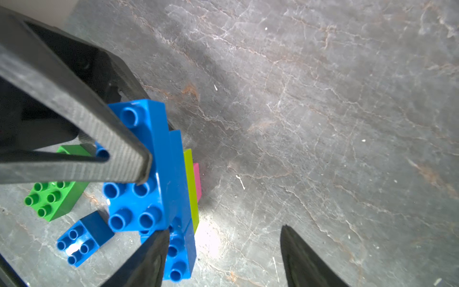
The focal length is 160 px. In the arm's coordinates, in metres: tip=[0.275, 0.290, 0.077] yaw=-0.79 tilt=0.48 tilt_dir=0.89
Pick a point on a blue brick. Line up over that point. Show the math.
Blue brick: pixel (90, 232)
Spot straight below the gripper: (230, 197)
Offset right in the picture ≈ -0.133 m
Offset up in the picture ≈ -0.030 m
Picture right, in the arm's axes = (cos(yaw), sin(yaw)) = (cos(-0.79), sin(-0.79)) = (0.704, -0.710)
Picture up, in the arm's axes = (-sin(yaw), cos(yaw)) = (0.710, 0.704)
Move = offset right × picture right + offset up × picture up = -0.133 × (0.704, -0.710) + (-0.030) × (0.710, 0.704) = (-0.115, 0.073) m
New position = tip + move = (0.275, 0.290) + (-0.115, 0.073) = (0.160, 0.363) m
Distance to move = √((-0.115)² + 0.073²) = 0.136 m
Lined up before moving (within 0.02 m)? 0.136 ≥ 0.02, so no
